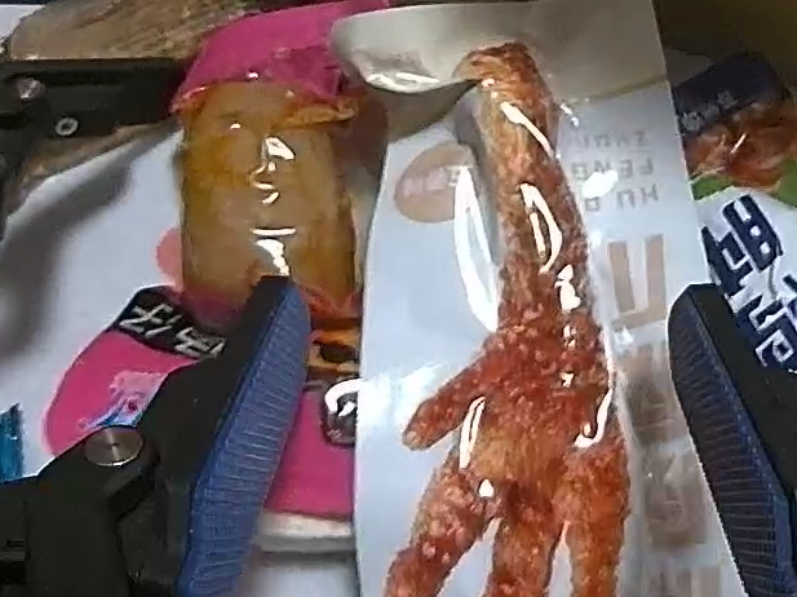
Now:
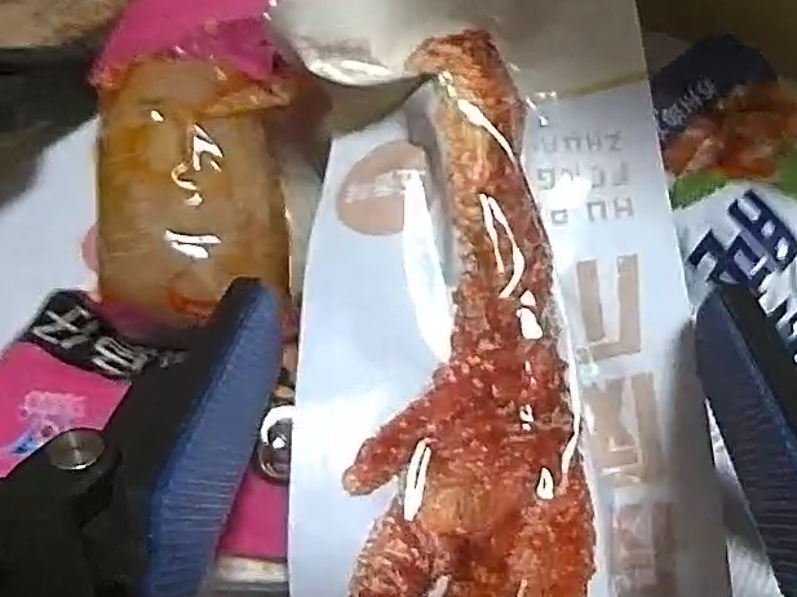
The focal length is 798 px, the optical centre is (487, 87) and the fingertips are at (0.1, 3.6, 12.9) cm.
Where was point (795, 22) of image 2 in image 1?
out of view
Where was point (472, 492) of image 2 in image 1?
[519, 442]
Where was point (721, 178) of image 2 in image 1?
[726, 183]
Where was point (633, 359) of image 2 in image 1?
[660, 326]
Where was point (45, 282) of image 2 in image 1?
[130, 281]
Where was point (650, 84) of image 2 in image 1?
[671, 91]
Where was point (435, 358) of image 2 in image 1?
[485, 329]
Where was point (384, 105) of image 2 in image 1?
[434, 111]
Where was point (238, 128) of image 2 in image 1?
[308, 137]
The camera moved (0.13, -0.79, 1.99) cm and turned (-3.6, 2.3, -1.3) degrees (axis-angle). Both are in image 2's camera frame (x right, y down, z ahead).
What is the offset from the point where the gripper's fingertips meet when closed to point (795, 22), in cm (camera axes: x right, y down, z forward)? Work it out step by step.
In image 1: out of view, so can't triangulate
Estimated depth ≈ 15.3 cm
Right of the camera ≈ 6.2 cm
Down from the camera ≈ -1.3 cm
From the fingertips = (right, down, depth) - fingertips = (6.2, -1.3, 15.3) - (0.1, 3.6, 12.9) = (6.1, -4.9, 2.4) cm
Between the fingers? no
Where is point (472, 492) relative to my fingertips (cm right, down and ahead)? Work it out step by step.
In image 1: (519, 442)
Lens distortion: too large to triangulate
Estimated depth ≈ 10.5 cm
Right of the camera ≈ -0.2 cm
Down from the camera ≈ 5.9 cm
From the fingertips = (right, down, depth) - fingertips = (-0.2, 5.9, 10.5) - (0.1, 3.6, 12.9) = (-0.3, 2.3, -2.4) cm
Between the fingers? maybe
